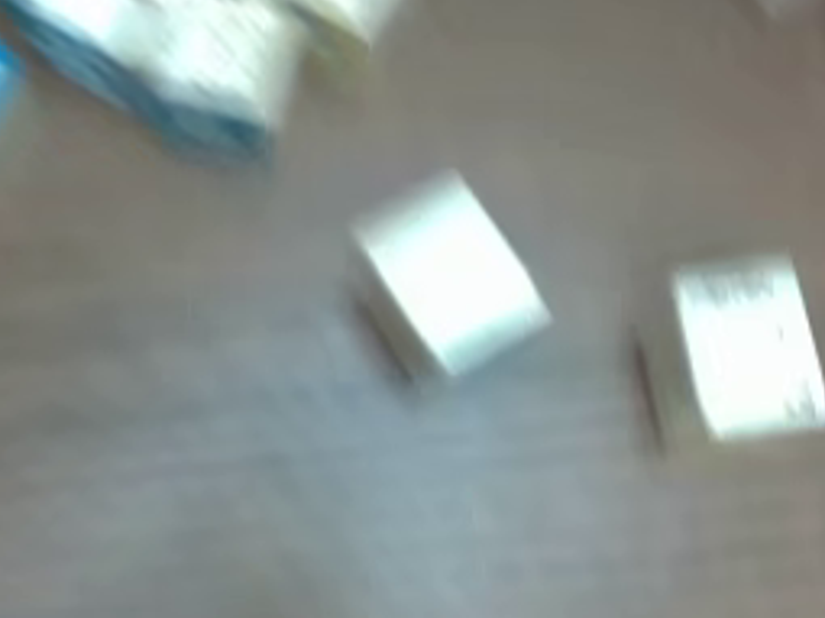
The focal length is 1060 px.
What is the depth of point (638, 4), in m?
0.303
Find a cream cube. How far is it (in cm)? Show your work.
Location: (732, 364)
Endpoints: (645, 366), (811, 338)
Span in pixels = sqrt((811 - 645)^2 + (366 - 338)^2) = 168 px
Real span: about 4.2 cm
Distance = focal length * real span / span in pixels = 1060 * 4.2 / 168 = 26.5 cm
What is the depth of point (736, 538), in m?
0.263
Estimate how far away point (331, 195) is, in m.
0.278
